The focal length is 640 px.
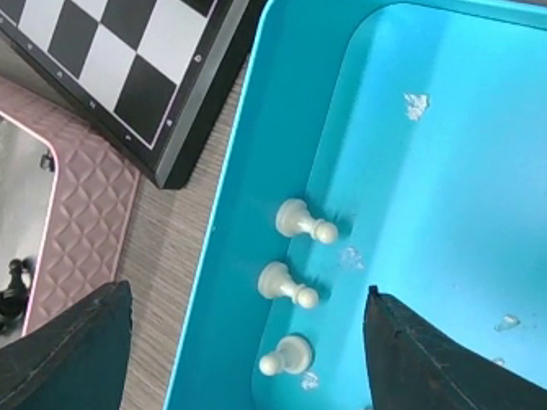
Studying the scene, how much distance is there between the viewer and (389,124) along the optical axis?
9.45 inches

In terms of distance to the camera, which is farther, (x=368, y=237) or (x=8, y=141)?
(x=8, y=141)

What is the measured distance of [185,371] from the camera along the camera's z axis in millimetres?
235

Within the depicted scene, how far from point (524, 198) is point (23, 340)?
0.167m

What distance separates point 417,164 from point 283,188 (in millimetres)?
51

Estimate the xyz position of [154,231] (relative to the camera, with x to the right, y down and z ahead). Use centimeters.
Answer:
(-6.0, 1.3, 31.8)

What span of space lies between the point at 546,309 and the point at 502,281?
1.6 centimetres

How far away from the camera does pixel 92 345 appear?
11.1 centimetres

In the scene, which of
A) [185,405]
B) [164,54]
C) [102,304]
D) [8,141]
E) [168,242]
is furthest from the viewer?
[8,141]

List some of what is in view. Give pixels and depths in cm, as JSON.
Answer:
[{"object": "blue tray", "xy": [224, 405], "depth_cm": 26.3}]

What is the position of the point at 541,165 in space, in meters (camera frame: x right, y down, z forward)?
(0.087, -0.013, 0.209)

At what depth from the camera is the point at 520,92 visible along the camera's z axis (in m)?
0.213

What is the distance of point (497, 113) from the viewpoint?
0.217m

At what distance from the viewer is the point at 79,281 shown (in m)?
0.315

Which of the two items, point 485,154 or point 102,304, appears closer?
point 102,304

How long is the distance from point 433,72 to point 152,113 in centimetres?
12.9

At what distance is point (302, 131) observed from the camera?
245 mm

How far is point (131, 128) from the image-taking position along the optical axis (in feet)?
0.988
